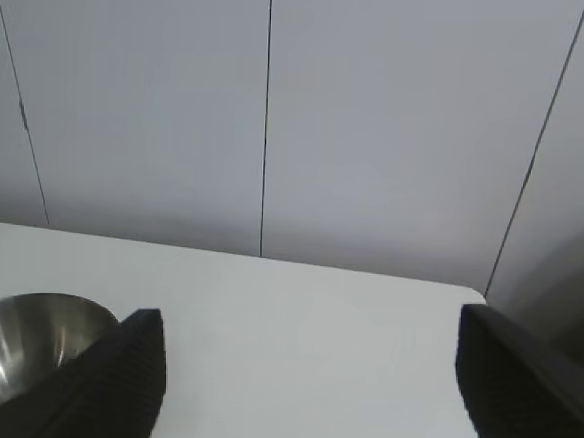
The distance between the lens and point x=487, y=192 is 74 centimetres.
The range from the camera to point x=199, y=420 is 52 centimetres.
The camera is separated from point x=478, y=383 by 11 centimetres.
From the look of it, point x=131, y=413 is 10 centimetres from the camera.
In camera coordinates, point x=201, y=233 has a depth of 82 centimetres.
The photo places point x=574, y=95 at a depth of 65 centimetres.
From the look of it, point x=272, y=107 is 69 centimetres from the camera.
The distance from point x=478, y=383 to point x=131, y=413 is 7 centimetres.
